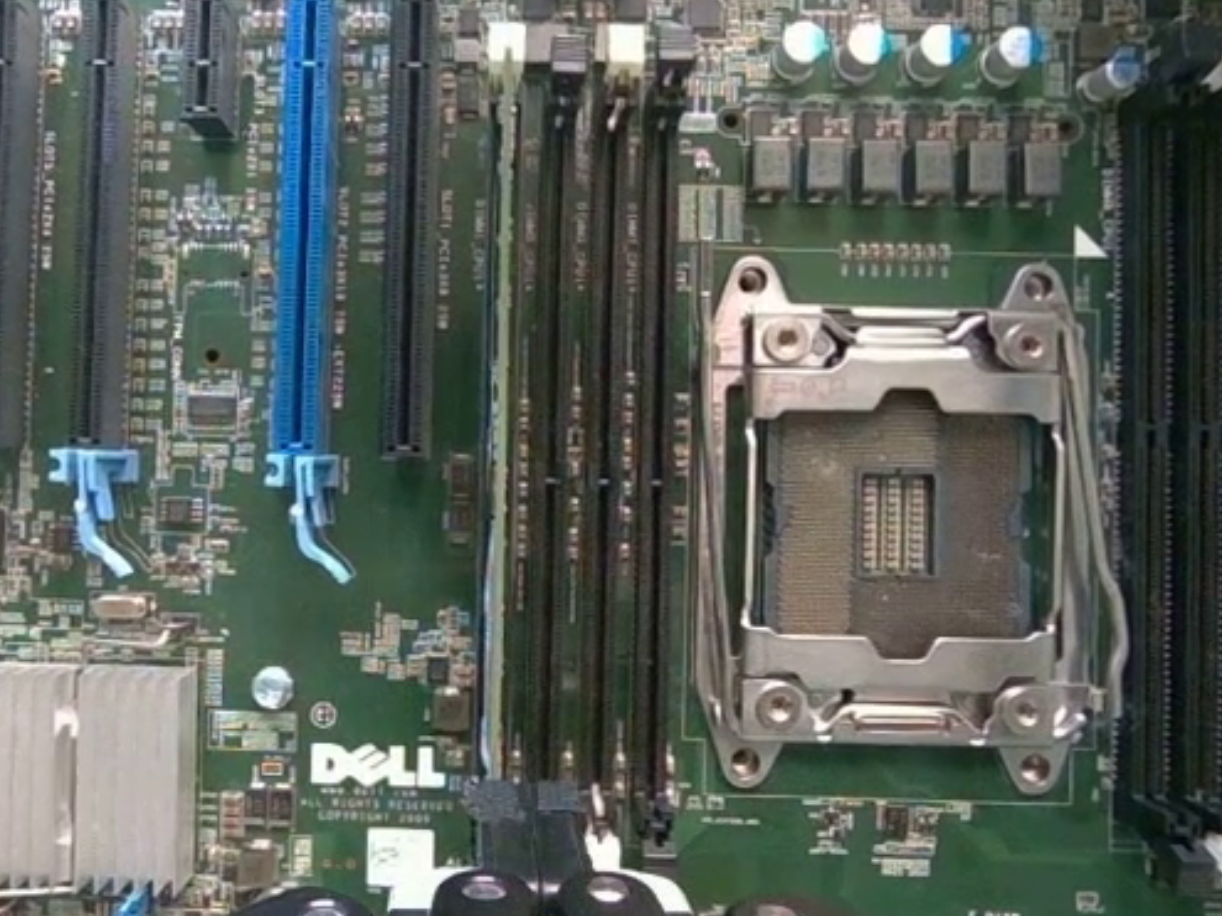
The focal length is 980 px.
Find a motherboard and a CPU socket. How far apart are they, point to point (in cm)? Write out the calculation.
Motherboard: pixel (398, 327), depth ≈ 19.1 cm
CPU socket: pixel (892, 527), depth ≈ 19.0 cm
Difference across the image ≈ 10.4 cm
Depth difference = 19.1 - 19.0 = 0.1 cm
Straight-line distance = √(difference across the image² + depth difference²) = √(10.4² + 0.1²) = 10.4 cm
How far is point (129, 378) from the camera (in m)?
0.197
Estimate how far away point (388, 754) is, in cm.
19.3
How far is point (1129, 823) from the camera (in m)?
0.186
